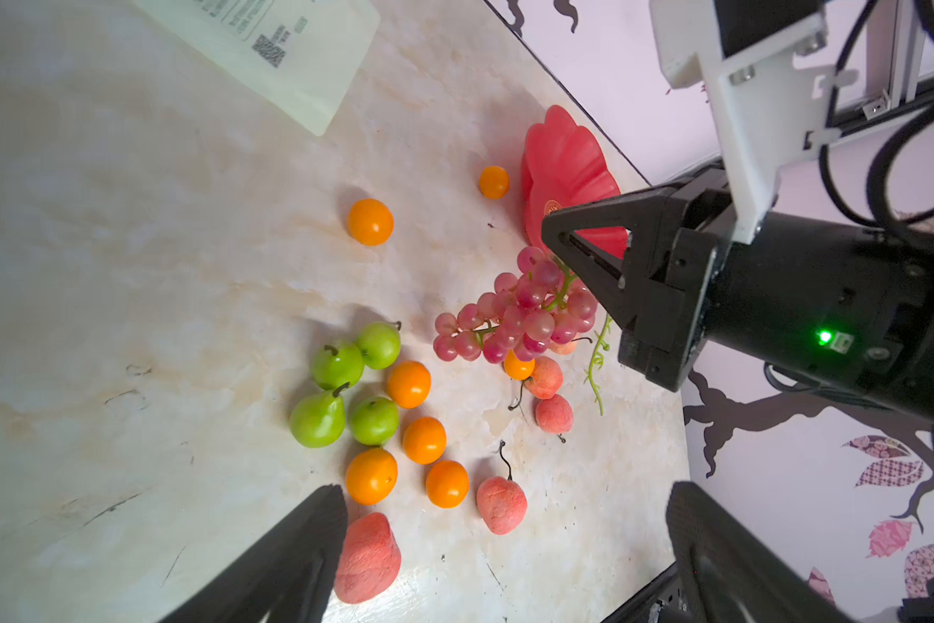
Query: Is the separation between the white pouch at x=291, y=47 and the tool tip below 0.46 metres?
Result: yes
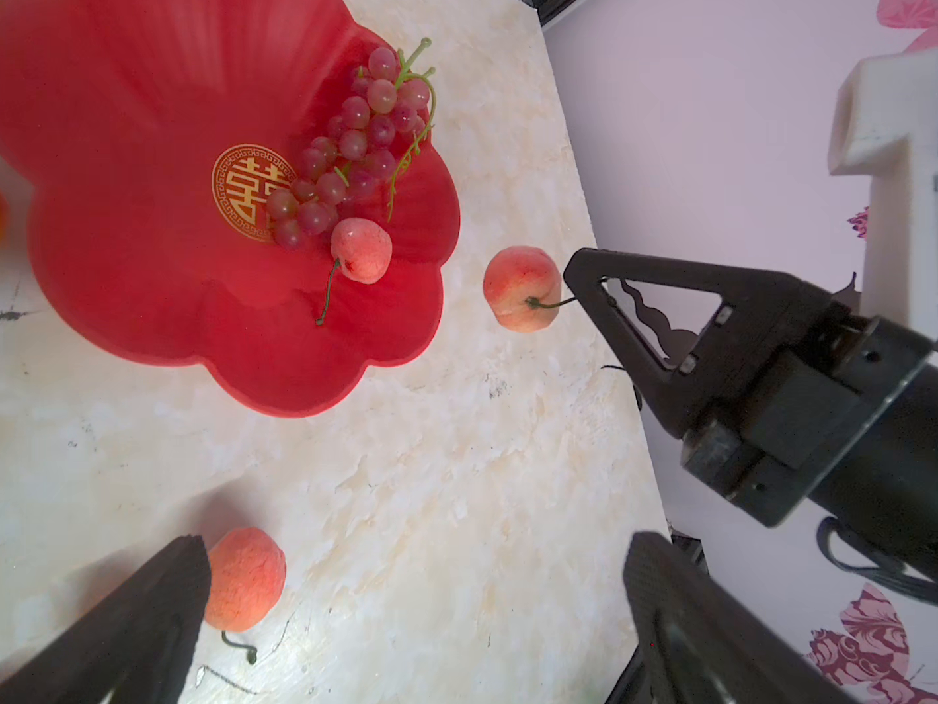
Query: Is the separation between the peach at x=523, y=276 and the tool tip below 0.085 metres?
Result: no
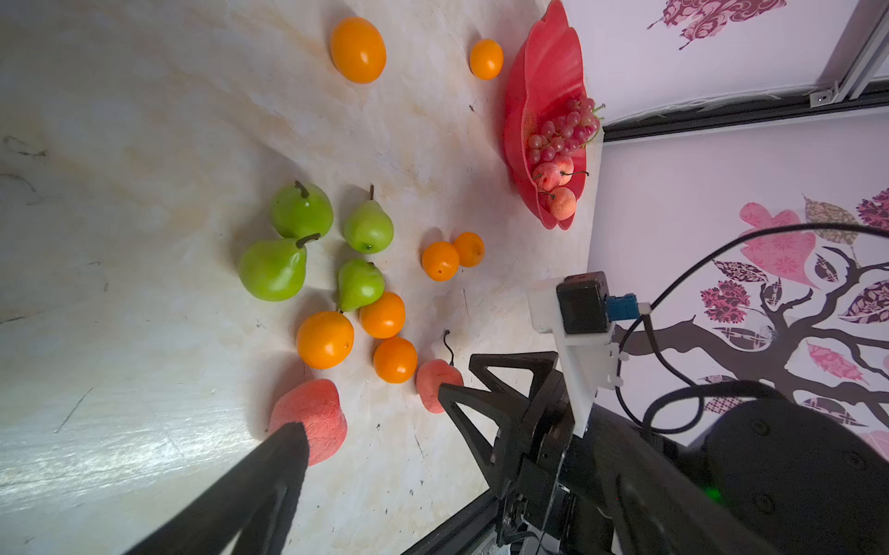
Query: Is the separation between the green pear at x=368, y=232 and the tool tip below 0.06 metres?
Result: no
